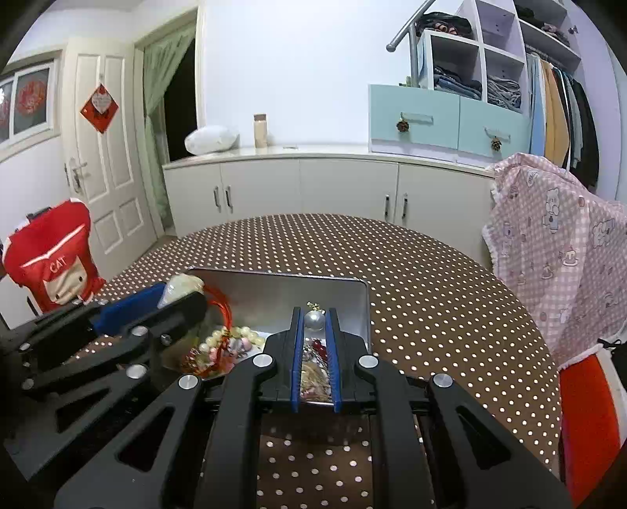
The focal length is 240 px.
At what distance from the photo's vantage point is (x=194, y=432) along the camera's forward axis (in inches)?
1.96

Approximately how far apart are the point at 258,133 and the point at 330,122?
395mm

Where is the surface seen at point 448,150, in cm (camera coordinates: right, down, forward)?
(54.5, -42.5, 79.6)

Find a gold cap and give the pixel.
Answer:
(314,307)

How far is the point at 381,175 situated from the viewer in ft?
2.73

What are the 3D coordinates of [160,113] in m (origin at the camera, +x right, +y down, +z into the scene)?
(-1.494, -1.400, 1.732)

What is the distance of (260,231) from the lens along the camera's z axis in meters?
0.39

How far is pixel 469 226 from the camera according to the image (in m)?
0.82

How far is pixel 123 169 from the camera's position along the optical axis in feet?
4.67

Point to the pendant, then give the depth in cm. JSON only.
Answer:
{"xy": [181, 288], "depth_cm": 12.5}

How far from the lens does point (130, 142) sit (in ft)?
4.74

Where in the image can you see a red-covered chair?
(51, 254)

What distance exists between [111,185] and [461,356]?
2124 millimetres

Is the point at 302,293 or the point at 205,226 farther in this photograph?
the point at 205,226

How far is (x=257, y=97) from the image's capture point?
3.877 feet

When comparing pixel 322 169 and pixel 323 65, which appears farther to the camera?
pixel 323 65

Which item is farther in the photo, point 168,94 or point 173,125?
point 173,125

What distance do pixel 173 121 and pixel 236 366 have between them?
8.197ft

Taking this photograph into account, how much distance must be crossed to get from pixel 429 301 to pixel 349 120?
3.931 ft

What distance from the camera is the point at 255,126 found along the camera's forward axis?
1.16m

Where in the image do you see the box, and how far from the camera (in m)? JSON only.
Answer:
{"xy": [274, 278], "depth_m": 0.170}
